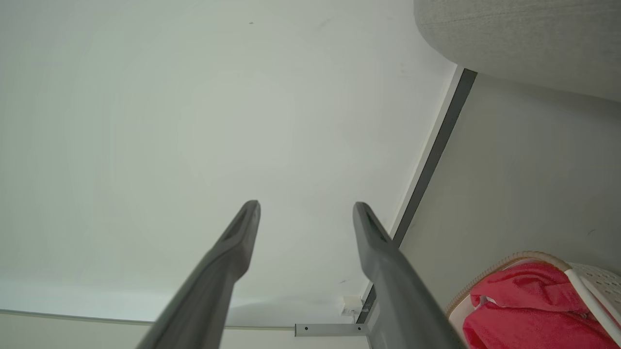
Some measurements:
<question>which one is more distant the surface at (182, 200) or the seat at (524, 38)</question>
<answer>the surface at (182, 200)</answer>
